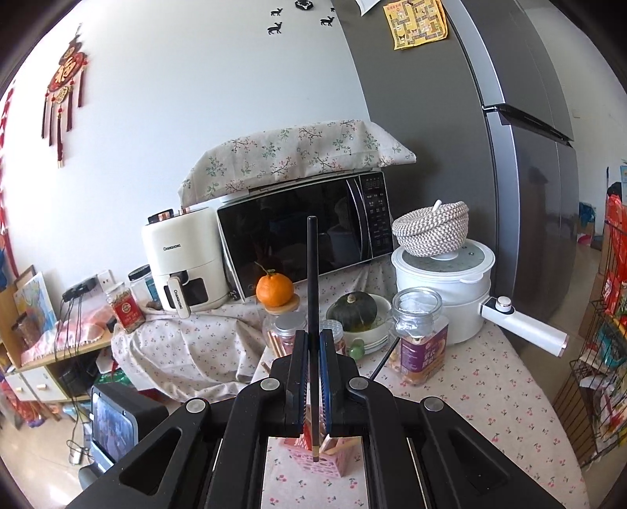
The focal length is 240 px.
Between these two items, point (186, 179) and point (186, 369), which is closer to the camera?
point (186, 179)

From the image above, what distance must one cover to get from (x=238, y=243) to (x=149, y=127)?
26.26 inches

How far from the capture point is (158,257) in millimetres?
565

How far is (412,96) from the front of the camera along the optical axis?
553 millimetres

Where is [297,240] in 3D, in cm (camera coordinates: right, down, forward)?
(-4.5, -8.8, 60.5)

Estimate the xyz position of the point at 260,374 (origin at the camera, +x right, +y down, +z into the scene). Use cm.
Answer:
(-12.4, 22.6, 50.9)

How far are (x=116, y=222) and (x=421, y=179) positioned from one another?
115.1 centimetres

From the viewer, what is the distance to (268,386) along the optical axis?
0.075 metres

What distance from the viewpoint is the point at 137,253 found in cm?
77.7

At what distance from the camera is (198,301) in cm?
63.1

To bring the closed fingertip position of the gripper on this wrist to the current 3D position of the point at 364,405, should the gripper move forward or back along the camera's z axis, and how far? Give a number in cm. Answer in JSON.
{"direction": "back", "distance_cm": 6.0}

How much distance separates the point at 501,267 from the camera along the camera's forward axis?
0.491 meters

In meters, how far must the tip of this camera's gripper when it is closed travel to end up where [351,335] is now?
0.355

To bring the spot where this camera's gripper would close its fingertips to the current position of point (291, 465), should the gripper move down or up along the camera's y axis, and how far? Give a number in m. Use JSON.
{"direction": "down", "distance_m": 0.268}

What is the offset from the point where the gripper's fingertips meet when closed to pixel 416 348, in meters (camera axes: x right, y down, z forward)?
(0.162, 0.081, 0.224)

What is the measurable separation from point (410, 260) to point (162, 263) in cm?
62.6

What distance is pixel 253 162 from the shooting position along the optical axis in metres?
0.491

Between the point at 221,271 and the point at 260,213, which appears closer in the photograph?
the point at 260,213

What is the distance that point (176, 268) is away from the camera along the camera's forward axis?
58.1cm

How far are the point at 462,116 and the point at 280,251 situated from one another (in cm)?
60.3

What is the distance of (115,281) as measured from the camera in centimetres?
77.2

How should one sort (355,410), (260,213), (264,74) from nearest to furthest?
(355,410)
(260,213)
(264,74)

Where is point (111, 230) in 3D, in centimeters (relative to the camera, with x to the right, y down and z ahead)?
(-83.1, -18.2, 70.9)

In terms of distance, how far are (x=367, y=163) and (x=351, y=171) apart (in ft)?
0.159

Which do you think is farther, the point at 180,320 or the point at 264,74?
the point at 264,74

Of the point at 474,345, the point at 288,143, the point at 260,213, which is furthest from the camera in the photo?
the point at 260,213

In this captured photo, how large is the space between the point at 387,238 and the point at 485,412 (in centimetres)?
51.8
